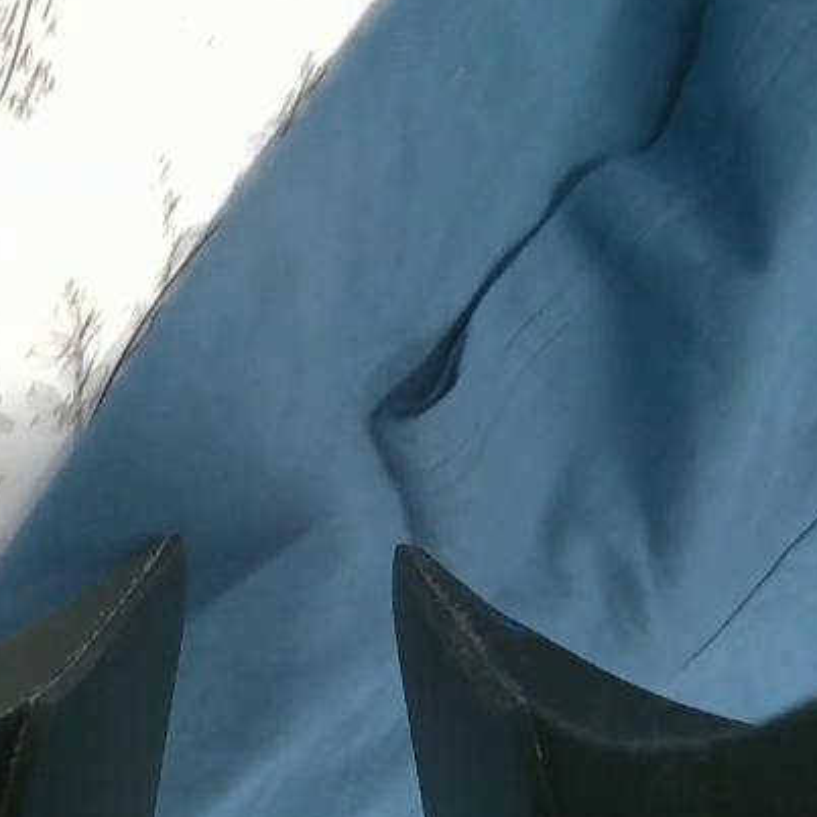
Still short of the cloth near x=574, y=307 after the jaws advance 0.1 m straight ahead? Nope
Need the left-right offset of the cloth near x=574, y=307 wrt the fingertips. 6.2 cm right
